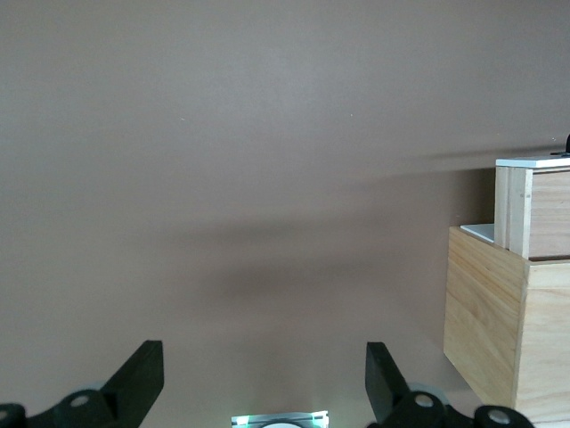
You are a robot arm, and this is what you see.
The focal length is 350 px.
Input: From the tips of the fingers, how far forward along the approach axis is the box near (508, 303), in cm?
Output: 29 centimetres
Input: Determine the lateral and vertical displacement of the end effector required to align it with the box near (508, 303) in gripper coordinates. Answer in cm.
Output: 30 centimetres to the right, then 8 centimetres down
